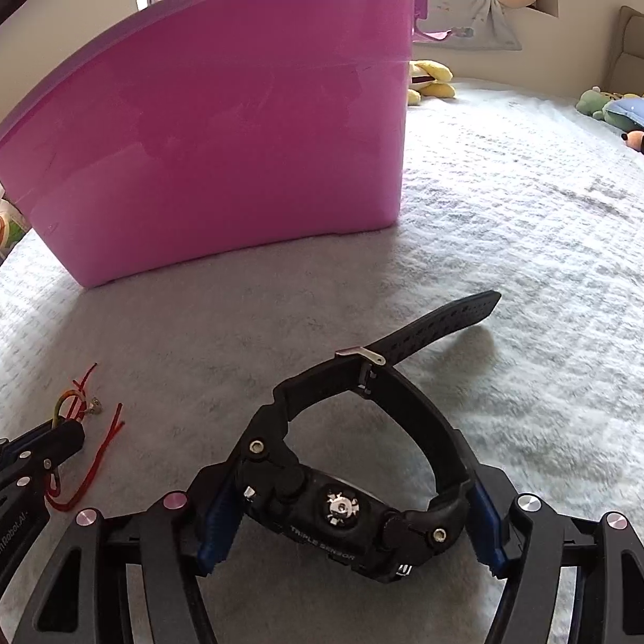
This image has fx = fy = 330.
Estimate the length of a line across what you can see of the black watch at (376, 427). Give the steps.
True size ≈ 6.2 cm
Edge pixels: (258, 410), (459, 439)
Size in pixels = √((459 − 258)² + (439 − 410)²) = 203 px
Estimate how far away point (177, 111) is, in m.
0.117
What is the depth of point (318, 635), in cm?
8.6
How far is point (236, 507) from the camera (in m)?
0.085
